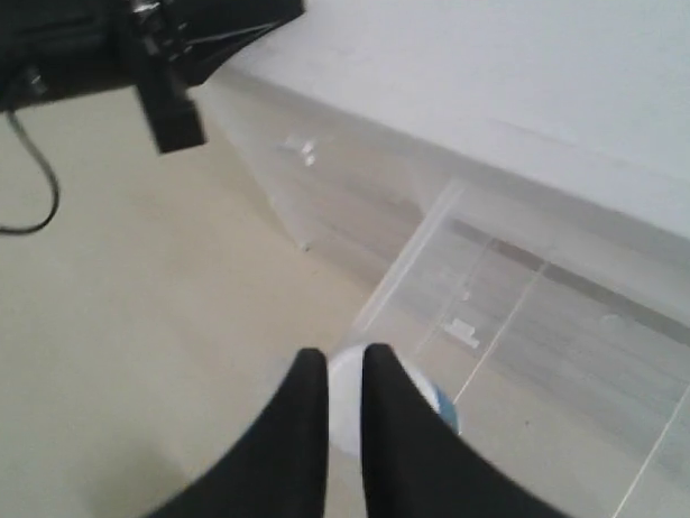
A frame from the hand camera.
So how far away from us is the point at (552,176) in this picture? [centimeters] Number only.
18.3
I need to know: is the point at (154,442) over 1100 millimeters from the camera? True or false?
false
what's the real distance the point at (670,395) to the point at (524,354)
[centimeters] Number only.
8.3
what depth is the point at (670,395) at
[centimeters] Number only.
27.7
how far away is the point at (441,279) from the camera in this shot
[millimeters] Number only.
332
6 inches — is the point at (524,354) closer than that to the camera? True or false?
false
